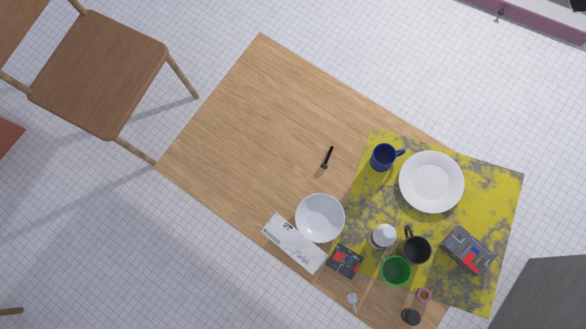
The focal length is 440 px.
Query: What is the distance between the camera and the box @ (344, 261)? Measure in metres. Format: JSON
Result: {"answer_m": 1.27}
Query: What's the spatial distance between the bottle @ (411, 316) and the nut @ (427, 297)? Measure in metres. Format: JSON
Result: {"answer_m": 0.11}
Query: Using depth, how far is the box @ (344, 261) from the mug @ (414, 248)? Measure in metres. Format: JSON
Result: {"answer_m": 0.21}
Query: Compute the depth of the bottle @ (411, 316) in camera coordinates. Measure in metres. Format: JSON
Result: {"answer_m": 1.16}
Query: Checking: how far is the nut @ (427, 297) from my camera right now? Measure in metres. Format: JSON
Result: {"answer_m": 1.24}
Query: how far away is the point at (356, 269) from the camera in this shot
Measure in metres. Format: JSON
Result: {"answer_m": 1.27}
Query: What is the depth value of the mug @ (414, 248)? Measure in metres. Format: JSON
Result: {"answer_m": 1.29}
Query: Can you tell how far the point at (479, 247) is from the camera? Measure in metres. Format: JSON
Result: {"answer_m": 1.22}
